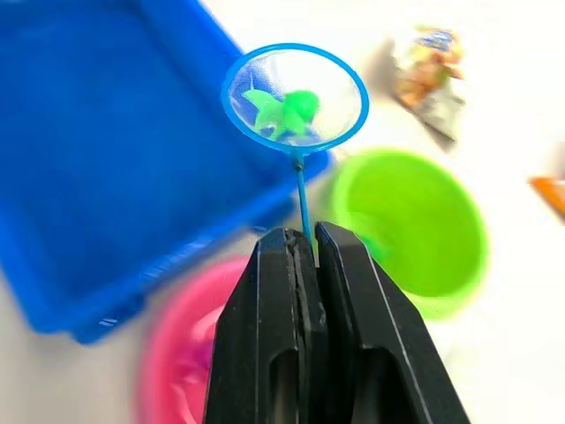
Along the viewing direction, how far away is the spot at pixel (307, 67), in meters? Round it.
0.17 m
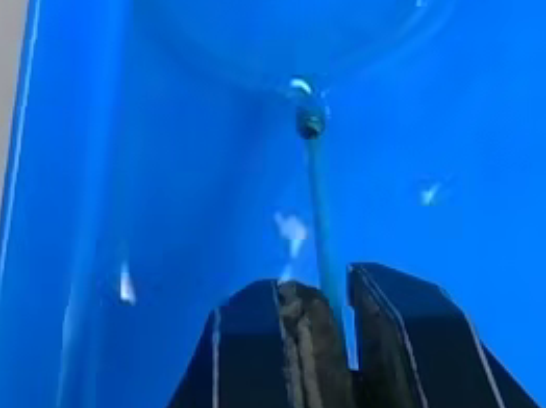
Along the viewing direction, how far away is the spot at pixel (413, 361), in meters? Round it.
0.07 m
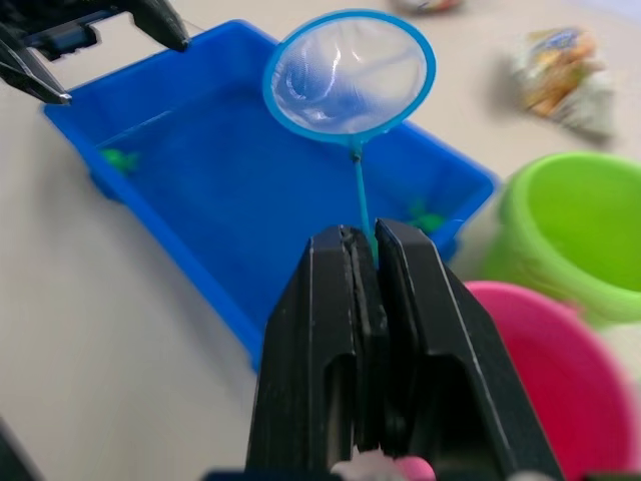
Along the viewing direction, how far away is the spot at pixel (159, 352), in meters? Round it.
0.27 m
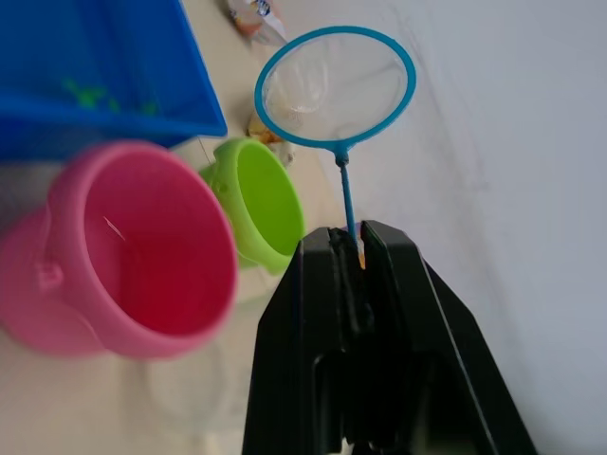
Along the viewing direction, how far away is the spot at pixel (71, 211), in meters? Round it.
0.15 m
